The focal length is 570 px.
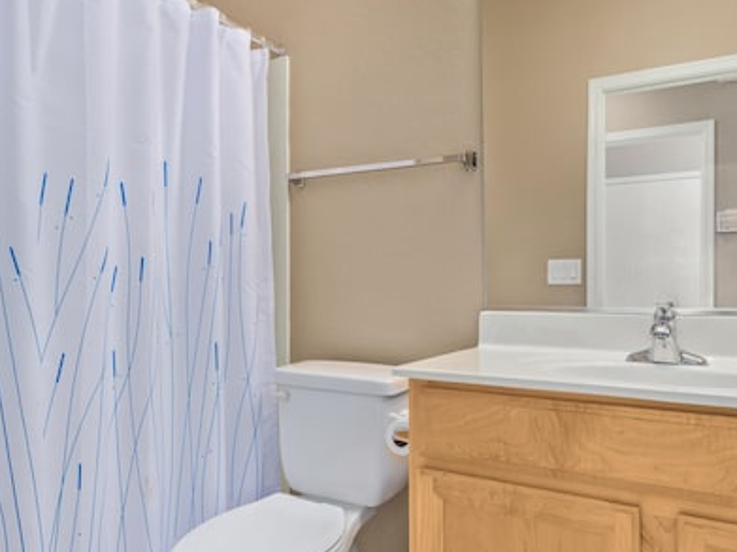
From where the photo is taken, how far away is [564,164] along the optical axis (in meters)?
1.56

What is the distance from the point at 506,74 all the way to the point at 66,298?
128cm

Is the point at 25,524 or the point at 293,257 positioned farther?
the point at 293,257

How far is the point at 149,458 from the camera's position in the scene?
144 centimetres

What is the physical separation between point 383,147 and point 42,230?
1.00m

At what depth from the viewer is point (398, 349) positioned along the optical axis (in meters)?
1.77

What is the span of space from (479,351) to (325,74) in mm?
1059

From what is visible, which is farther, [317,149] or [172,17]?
[317,149]

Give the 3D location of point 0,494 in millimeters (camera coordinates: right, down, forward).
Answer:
(-748, 445, 1119)

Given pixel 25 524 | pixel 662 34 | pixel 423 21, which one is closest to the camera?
pixel 25 524

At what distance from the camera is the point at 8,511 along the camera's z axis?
3.71 feet

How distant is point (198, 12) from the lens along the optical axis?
163 cm

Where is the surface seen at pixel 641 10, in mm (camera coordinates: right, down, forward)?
(690, -672, 1469)

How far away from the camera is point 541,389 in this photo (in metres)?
1.03

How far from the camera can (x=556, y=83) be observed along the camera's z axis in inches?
61.5

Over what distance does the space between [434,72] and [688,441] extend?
3.99ft

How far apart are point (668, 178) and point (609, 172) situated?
0.45 ft

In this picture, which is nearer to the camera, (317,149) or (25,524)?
(25,524)

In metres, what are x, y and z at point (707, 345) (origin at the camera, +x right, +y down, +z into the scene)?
(0.81, 0.17, 1.37)

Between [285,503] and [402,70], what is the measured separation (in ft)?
4.33

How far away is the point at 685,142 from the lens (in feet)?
4.73

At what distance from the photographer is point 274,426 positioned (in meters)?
1.87

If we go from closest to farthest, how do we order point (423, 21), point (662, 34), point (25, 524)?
point (25, 524) → point (662, 34) → point (423, 21)
